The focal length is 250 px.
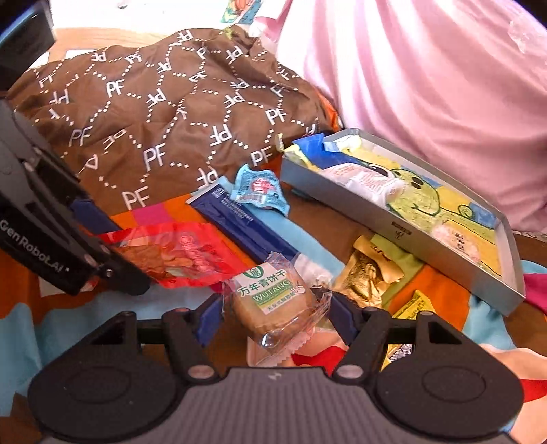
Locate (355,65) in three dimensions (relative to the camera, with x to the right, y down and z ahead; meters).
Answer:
(0.177, -0.384, 0.451)

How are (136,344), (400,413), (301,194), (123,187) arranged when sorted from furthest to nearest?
(301,194), (123,187), (136,344), (400,413)

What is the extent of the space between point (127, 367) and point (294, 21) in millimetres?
701

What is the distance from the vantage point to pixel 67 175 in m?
0.132

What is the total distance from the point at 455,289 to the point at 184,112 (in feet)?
1.287

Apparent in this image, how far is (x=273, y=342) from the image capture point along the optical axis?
0.374ft

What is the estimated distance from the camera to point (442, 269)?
0.231m

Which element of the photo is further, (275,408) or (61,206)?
(61,206)

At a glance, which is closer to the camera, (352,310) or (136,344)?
(136,344)

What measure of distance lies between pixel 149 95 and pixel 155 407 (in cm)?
40.9

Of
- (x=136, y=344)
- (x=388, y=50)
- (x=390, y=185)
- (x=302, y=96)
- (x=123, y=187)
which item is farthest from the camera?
(x=388, y=50)

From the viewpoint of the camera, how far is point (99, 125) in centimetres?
24.5

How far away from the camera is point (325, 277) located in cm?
23.4

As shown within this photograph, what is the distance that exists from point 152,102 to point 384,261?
38.2 centimetres

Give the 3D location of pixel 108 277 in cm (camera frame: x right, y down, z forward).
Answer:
(-8.7, 2.1, 11.1)

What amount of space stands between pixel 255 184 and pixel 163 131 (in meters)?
0.132

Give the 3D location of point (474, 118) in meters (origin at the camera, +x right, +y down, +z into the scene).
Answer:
(0.404, -0.242, 0.354)

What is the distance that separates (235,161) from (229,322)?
0.778 feet

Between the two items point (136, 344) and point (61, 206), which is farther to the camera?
point (61, 206)

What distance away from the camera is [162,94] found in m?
0.320

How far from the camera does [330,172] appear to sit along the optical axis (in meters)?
0.292

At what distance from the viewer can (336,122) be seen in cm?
46.2

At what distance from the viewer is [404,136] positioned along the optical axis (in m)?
0.434
